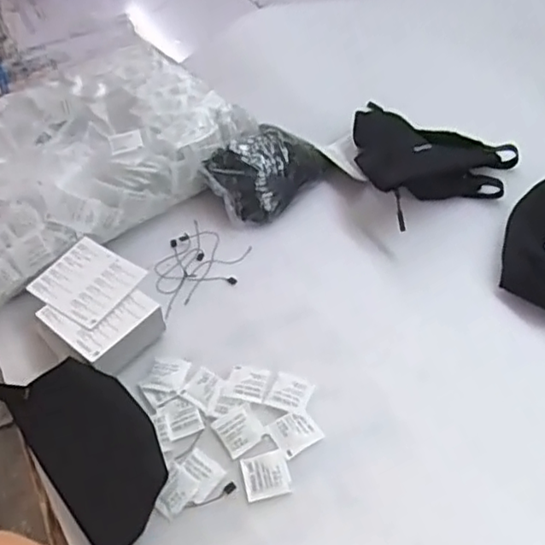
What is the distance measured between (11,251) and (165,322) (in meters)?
0.190

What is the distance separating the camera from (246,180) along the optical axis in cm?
79.0

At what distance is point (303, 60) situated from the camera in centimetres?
119.0

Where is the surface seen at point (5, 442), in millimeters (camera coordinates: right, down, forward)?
(-633, 402, 1553)

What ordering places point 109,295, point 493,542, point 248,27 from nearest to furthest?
1. point 493,542
2. point 109,295
3. point 248,27

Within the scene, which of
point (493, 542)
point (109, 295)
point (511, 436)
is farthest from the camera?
point (109, 295)

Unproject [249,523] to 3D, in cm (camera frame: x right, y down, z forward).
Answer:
(-2.0, 21.4, 56.5)

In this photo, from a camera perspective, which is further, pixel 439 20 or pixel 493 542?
pixel 439 20

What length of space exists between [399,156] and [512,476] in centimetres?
35.4

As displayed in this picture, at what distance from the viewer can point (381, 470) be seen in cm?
58.3

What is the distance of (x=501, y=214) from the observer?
781mm

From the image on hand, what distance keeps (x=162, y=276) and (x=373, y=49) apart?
0.680 m

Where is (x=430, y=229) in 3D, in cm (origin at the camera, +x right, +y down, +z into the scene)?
(19.0, -5.2, 79.2)

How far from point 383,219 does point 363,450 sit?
0.311 metres

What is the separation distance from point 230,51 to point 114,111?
1.105 ft

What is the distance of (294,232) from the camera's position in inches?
31.26

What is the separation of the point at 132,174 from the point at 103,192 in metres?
0.041

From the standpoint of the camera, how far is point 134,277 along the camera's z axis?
2.301 feet

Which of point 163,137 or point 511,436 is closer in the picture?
point 511,436

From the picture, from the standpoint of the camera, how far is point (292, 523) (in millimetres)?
562

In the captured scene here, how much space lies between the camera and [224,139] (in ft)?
2.643

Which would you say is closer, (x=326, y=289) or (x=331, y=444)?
(x=331, y=444)

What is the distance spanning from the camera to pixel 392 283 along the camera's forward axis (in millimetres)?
737
